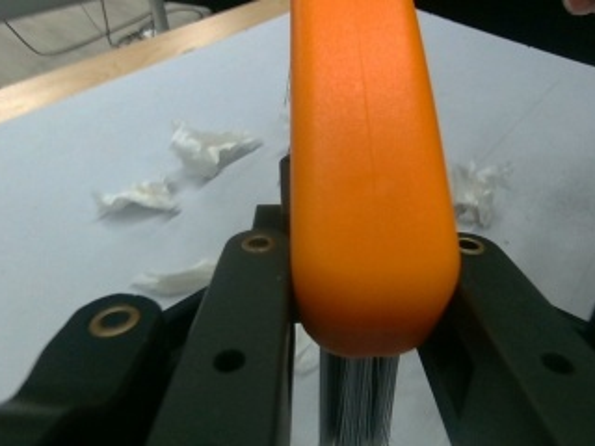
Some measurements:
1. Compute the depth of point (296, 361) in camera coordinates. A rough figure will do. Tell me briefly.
Approximately 191 millimetres.
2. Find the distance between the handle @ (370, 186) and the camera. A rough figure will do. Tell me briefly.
73 millimetres.
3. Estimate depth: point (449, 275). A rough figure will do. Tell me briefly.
Around 69 millimetres.
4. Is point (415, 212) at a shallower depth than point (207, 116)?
Yes
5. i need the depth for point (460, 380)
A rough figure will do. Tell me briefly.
It's about 69 millimetres away.
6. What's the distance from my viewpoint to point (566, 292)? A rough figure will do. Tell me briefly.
Close to 221 millimetres.
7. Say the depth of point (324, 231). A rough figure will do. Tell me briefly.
About 71 millimetres.
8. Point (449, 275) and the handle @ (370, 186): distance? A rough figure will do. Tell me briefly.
Straight line: 21 millimetres.
